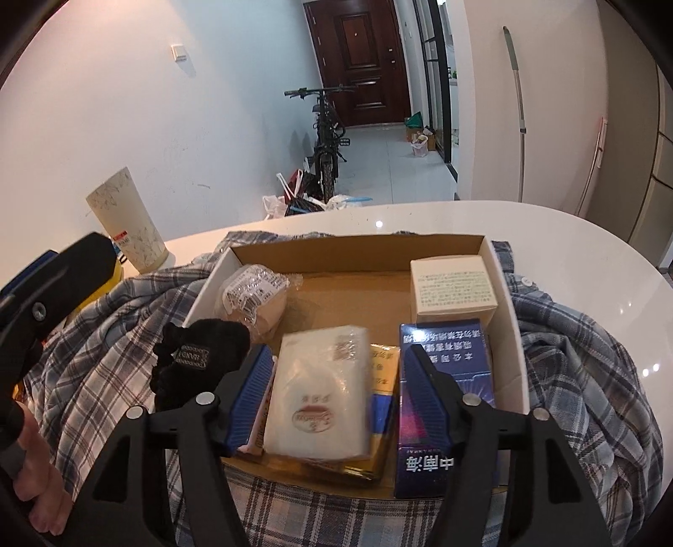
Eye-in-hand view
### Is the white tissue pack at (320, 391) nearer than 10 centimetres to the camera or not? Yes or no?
no

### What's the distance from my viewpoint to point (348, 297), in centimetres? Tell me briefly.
Somewhere near 22 centimetres.

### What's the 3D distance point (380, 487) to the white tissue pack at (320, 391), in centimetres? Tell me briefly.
I get 7 centimetres.

